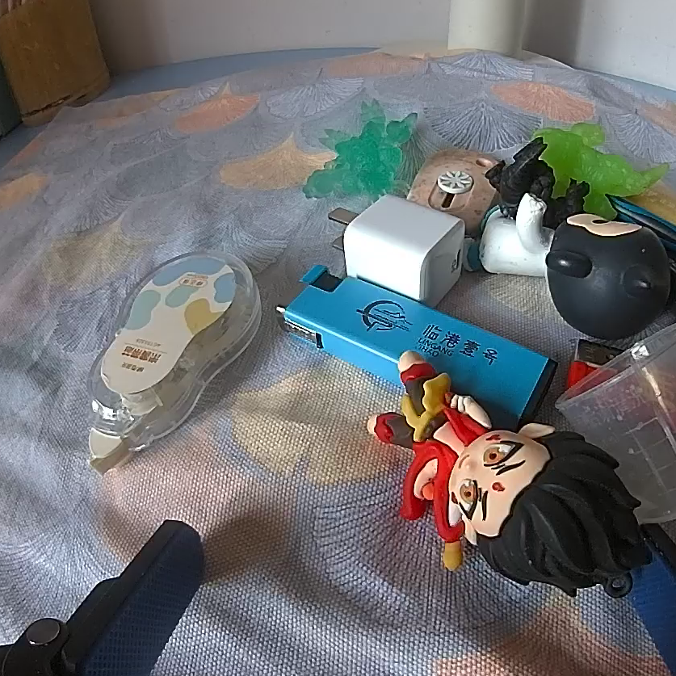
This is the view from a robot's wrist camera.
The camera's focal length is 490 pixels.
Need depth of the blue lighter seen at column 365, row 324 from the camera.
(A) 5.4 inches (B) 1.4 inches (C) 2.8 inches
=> A
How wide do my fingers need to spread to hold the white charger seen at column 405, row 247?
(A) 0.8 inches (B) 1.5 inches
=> B
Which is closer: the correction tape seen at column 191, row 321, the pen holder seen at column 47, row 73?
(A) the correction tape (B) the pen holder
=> A
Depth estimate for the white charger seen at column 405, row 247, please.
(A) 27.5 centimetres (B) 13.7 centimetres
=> B
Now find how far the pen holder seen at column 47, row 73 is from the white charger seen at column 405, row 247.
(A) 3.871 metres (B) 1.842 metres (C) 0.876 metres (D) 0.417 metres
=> D
